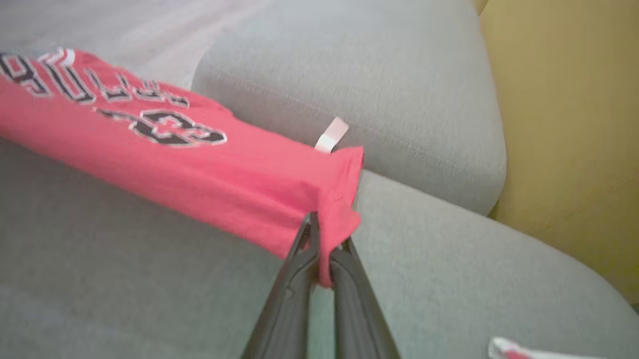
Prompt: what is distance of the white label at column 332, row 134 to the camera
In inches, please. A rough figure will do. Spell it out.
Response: Fourteen inches.

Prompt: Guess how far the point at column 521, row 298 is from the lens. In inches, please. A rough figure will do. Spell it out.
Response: Eight inches.

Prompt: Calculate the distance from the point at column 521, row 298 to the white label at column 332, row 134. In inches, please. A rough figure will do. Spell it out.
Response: Eleven inches.

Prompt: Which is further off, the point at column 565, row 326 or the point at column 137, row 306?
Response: The point at column 565, row 326.

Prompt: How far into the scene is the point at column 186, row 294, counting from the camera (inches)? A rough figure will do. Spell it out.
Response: Six inches.

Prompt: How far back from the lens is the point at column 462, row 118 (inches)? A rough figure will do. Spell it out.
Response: Sixteen inches.

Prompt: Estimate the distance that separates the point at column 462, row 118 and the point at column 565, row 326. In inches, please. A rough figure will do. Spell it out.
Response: Twelve inches.

